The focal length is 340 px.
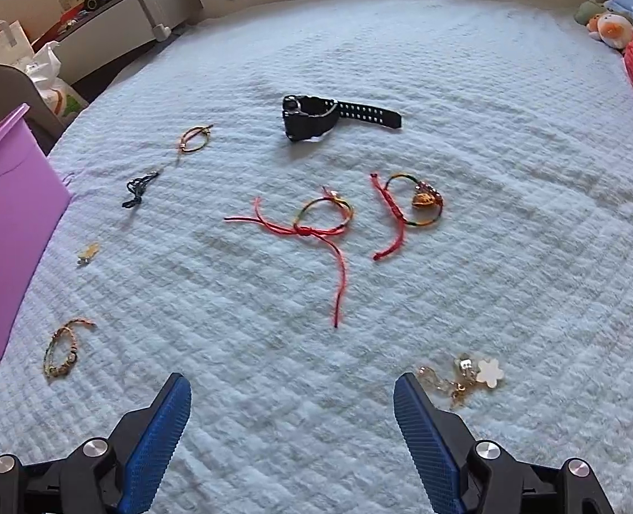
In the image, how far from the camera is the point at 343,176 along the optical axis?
32.8cm

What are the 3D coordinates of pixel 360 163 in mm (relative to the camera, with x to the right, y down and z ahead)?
(44, -94, 332)

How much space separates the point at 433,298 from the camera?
0.230m

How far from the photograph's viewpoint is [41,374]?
251 mm

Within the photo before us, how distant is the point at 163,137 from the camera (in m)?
0.473

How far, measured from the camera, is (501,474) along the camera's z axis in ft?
0.197

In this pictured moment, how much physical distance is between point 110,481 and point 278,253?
0.756 feet

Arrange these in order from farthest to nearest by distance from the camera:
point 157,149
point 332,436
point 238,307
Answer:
point 157,149 → point 238,307 → point 332,436

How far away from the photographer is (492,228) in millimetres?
258

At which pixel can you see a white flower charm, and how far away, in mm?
(490,373), 191 mm

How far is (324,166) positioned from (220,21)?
3.534 ft

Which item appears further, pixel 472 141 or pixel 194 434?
pixel 472 141

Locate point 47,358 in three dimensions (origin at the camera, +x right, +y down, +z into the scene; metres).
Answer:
(-0.280, 0.097, 0.263)

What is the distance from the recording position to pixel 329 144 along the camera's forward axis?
356 mm

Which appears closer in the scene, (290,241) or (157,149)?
(290,241)

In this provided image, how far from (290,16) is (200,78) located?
1.403 ft

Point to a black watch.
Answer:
[323, 116]

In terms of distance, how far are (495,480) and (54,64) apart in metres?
1.224

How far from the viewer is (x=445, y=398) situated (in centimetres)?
18.9
